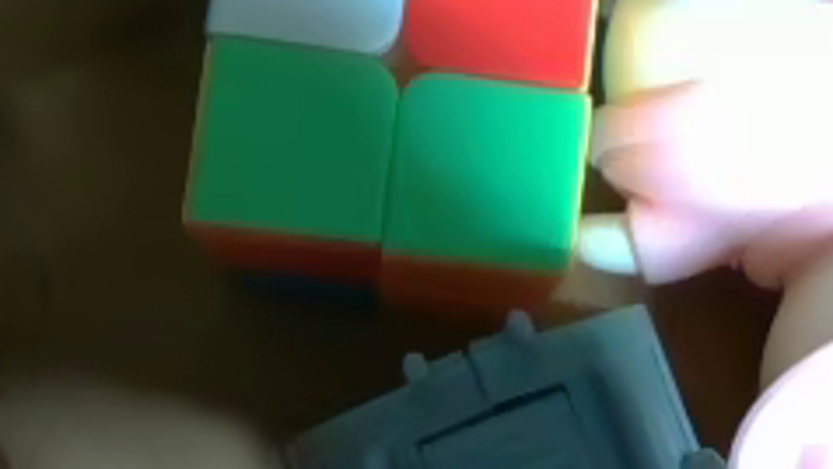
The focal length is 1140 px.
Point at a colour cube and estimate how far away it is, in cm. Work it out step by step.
Position in the image: (393, 117)
Edges: (208, 62), (586, 119)
Size in pixels = √((586 − 208)² + (119 − 62)²) = 382 px
Real size ≈ 4.8 cm
Distance from the camera = focal length × real size ÷ size in pixels = 1140 × 4.8 ÷ 382 = 14.3 cm
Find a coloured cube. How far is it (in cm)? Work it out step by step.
Position in the image: (299, 103)
Edges: (193, 147), (387, 173)
Size in pixels = √((387 − 193)² + (173 − 147)²) = 196 px
Real size ≈ 2.4 cm
Distance from the camera = focal length × real size ÷ size in pixels = 1140 × 2.4 ÷ 196 = 14.0 cm
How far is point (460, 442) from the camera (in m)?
0.131
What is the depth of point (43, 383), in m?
0.189
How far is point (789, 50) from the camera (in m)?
0.157
